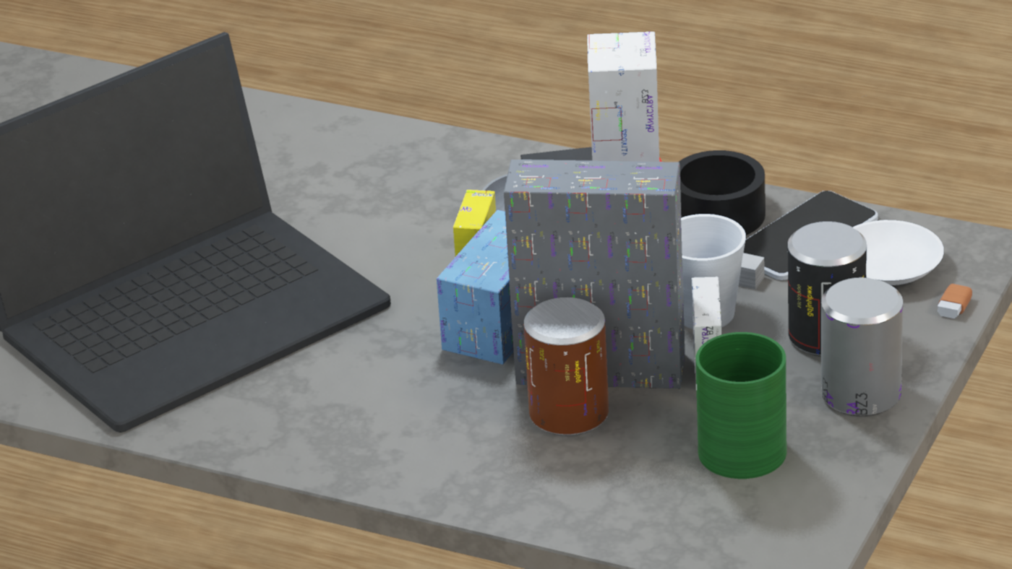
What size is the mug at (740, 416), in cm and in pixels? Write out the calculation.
Real span ~ 13.2 cm
Edge pixels: (740, 332), (740, 478)
Apparent span = 478 - 332 = 146 px
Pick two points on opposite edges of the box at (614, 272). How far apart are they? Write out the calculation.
Real span ~ 16.0 cm
Edge pixels: (509, 276), (681, 271)
Apparent span = sqrt((681 - 509)**2 + (276 - 271)**2) = 172 px
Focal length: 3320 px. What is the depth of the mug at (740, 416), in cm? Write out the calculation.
Depth = focal length * real span / apparent span = 3320 * 13.2 / 146 = 300.2 cm
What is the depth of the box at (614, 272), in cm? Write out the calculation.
Depth = focal length * real span / apparent span = 3320 * 16.0 / 172 = 308.8 cm
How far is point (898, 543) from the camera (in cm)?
438.7
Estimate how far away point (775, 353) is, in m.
2.990
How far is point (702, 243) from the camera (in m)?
3.210
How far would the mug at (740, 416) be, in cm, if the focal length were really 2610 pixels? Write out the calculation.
Depth = focal length * real span / apparent span = 2610 * 13.2 / 146 = 236.0 cm
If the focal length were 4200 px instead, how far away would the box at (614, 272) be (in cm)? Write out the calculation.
Depth = focal length * real span / apparent span = 4200 * 16.0 / 172 = 390.7 cm
